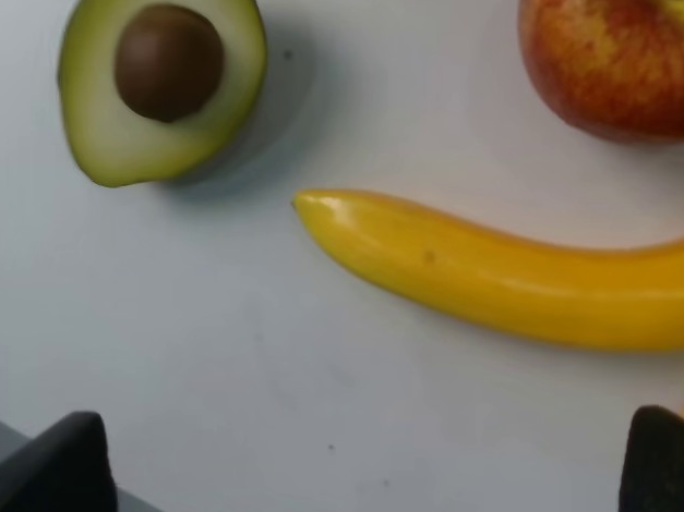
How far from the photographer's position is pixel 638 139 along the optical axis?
0.633 feet

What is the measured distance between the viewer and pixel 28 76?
0.26 metres

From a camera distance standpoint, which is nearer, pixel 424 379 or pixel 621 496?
pixel 621 496

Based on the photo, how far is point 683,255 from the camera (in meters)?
0.22

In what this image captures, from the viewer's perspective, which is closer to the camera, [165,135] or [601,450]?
[165,135]

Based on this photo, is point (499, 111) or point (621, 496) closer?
point (621, 496)

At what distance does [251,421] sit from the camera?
0.899 feet

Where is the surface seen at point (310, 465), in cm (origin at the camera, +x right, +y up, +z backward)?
(-1.3, -8.8, -27.4)

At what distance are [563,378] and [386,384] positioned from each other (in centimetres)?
6.8

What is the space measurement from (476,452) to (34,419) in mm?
188

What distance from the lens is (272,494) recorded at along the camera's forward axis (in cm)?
27.8

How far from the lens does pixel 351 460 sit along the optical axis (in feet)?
0.89

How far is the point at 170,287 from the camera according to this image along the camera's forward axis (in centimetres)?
26.8

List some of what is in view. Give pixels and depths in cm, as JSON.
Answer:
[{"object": "avocado", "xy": [160, 85], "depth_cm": 21.3}, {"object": "banana", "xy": [487, 270], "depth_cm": 21.9}]

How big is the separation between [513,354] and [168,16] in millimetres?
173

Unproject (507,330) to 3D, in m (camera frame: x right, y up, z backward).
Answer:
(0.057, -0.026, -0.226)

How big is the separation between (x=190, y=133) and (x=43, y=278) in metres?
0.10

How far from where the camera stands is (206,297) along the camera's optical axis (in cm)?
26.7
